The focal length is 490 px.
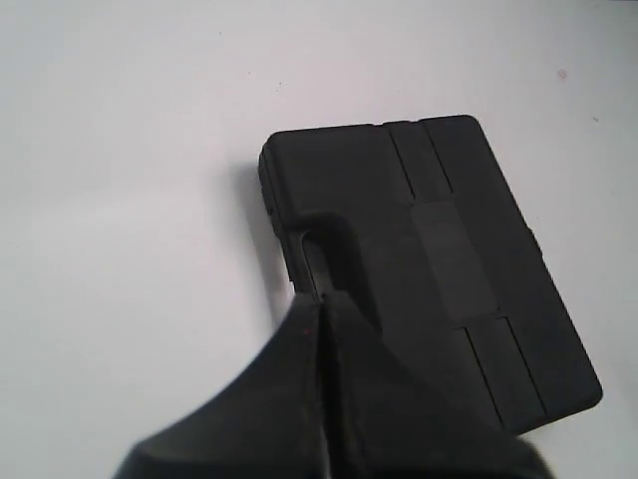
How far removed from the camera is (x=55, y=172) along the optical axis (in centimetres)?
39.2

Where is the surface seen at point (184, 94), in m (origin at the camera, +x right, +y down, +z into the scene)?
(-0.122, -0.113, 0.452)

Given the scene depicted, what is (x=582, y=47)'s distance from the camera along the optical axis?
638mm

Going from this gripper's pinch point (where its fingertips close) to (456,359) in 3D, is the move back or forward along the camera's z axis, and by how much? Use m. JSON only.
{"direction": "forward", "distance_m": 0.240}

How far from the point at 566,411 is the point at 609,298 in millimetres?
169

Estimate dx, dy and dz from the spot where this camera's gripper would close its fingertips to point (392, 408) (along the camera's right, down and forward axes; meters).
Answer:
(0.009, -0.006, -0.052)

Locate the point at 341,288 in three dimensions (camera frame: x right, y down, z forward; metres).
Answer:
(0.019, 0.057, 0.390)

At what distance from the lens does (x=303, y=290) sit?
36.6 cm

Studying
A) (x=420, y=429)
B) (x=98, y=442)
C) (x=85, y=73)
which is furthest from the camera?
(x=85, y=73)

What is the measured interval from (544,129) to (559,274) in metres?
0.175

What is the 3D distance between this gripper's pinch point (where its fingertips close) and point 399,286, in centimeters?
25.9

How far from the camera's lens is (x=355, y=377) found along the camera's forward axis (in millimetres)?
78

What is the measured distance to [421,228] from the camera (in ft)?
1.307

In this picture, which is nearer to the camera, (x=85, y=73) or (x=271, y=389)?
(x=271, y=389)

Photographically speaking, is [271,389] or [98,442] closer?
[271,389]

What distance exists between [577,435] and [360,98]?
0.366 metres

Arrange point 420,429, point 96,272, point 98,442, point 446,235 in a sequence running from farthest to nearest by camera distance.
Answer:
point 446,235 > point 96,272 > point 98,442 > point 420,429

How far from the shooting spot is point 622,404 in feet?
1.463

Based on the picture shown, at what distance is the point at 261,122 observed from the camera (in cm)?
46.3

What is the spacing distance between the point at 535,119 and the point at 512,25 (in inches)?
5.53

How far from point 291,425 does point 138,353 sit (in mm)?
327

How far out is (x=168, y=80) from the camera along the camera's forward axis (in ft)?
1.489

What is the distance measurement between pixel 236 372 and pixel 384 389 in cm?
31.6

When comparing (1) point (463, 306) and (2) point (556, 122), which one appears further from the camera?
(2) point (556, 122)

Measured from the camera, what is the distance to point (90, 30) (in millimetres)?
453

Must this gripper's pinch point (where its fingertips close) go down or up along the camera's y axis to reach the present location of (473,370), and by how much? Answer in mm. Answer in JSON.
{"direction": "down", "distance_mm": 80}

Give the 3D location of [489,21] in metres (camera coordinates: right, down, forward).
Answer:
(0.213, -0.242, 0.612)
